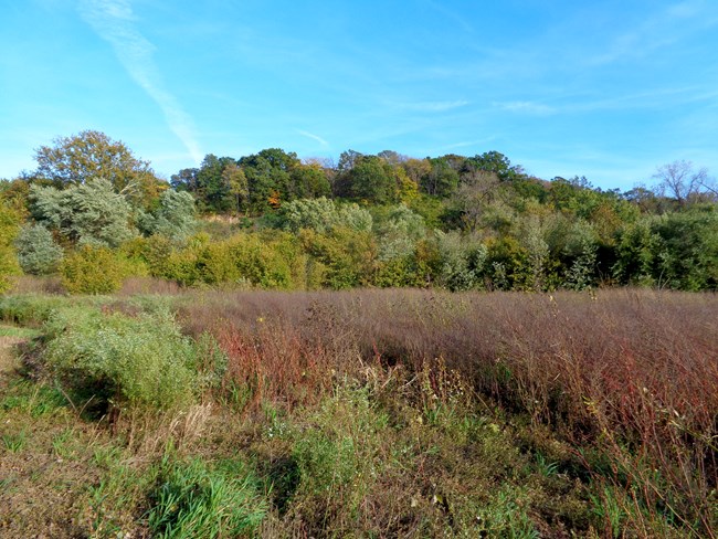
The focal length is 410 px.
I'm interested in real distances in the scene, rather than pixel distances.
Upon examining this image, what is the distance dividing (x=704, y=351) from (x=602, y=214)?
1885cm

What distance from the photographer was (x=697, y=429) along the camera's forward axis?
304 cm

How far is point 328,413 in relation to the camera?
3445 mm

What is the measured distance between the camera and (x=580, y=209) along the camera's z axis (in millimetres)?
28516

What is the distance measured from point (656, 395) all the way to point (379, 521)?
2.30m

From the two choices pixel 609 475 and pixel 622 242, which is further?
pixel 622 242

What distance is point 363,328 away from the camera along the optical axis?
19.3 feet

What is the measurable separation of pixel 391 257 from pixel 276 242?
20.2ft

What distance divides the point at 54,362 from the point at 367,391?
4073 millimetres

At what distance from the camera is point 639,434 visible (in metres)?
3.25

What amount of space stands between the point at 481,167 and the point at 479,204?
641 inches

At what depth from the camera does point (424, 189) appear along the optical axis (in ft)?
168

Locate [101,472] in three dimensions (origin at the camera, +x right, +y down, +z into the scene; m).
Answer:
(-1.99, 1.56, 3.19)

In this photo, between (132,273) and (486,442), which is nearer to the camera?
(486,442)

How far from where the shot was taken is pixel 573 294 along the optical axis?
8.41 metres

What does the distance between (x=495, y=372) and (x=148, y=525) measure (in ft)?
11.1

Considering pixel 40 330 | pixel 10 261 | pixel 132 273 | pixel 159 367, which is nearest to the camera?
pixel 159 367

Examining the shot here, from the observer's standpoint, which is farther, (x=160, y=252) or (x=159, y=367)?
(x=160, y=252)

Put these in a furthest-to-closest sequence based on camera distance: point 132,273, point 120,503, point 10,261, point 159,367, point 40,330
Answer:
point 132,273
point 10,261
point 40,330
point 159,367
point 120,503

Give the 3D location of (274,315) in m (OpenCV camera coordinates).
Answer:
(-1.55, 0.84, 7.59)

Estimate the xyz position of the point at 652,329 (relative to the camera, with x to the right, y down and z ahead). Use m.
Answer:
(2.83, 0.58, 3.99)

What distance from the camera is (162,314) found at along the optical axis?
288 inches

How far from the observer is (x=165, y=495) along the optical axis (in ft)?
9.02
